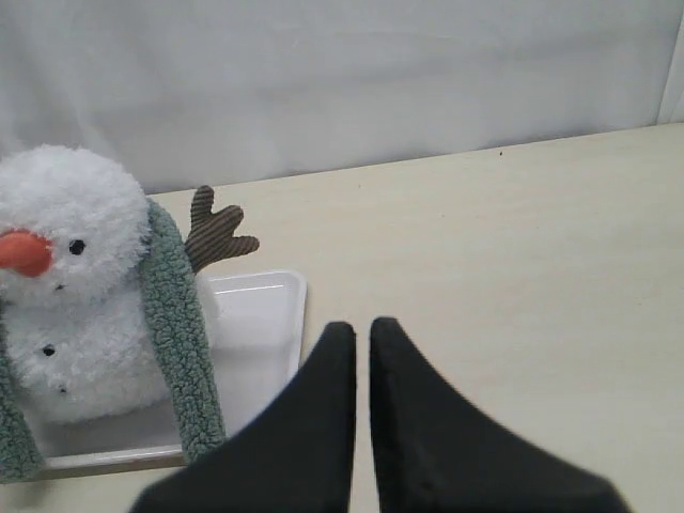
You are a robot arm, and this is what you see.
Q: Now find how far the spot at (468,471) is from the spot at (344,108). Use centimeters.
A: ~65.7 centimeters
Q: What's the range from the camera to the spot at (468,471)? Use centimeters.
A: ~5.8 centimeters
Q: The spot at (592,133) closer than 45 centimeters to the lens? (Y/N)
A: N
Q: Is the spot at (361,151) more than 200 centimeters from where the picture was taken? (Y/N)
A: N
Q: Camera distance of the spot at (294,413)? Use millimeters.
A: ~77 millimeters
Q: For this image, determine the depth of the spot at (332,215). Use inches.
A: ~23.8 inches
